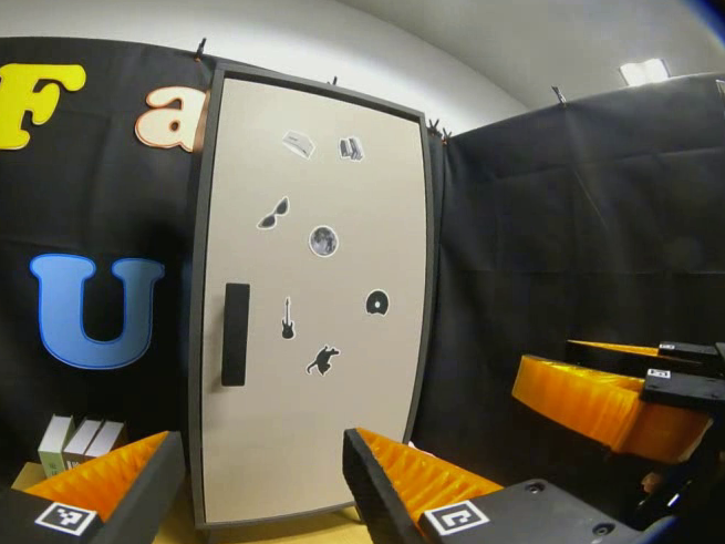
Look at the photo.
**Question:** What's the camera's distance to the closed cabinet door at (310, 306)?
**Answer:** 0.491 m.

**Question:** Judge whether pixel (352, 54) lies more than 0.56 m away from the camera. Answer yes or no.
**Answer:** Yes.

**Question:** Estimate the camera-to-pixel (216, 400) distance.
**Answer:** 0.419 m.

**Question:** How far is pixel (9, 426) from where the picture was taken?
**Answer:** 0.453 m.

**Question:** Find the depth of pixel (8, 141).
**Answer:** 0.476 m.

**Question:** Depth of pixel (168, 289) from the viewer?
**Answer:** 0.781 m.

